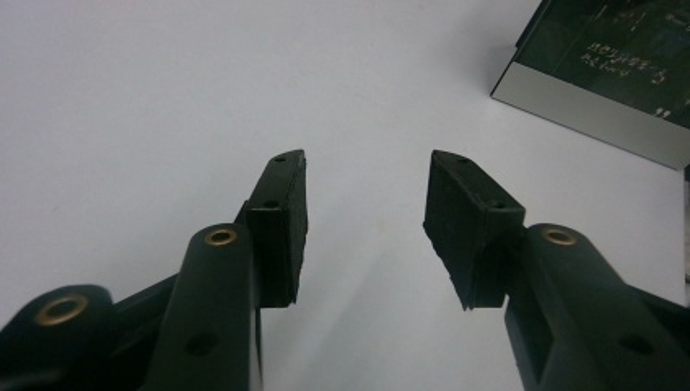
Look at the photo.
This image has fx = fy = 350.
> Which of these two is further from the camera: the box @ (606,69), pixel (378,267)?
box @ (606,69)
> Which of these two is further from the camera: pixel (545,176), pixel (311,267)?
pixel (545,176)
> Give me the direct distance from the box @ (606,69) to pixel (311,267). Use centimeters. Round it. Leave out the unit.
24
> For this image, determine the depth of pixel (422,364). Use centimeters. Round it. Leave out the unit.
15
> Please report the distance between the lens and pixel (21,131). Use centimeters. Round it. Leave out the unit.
17
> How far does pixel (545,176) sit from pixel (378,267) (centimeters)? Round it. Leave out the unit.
14
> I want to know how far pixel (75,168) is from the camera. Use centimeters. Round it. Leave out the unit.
17
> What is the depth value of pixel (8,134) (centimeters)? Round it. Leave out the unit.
17
